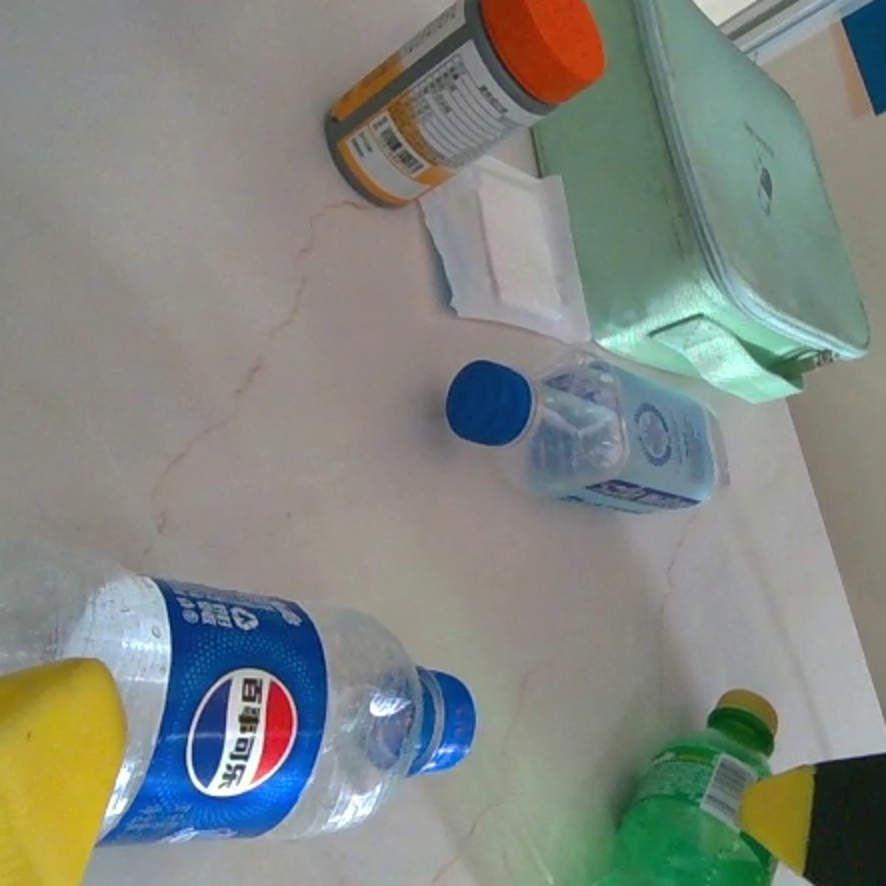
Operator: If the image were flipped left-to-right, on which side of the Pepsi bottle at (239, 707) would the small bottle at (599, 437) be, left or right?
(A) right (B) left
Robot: (B)
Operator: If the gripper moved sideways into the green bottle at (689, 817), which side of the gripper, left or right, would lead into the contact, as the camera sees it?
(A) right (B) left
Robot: (A)
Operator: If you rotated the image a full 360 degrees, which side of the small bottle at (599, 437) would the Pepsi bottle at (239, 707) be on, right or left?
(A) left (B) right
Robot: (A)
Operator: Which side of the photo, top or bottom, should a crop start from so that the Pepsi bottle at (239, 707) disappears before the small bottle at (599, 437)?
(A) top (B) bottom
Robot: (B)
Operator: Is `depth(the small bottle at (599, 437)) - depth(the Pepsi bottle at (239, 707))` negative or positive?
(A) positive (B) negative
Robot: (A)
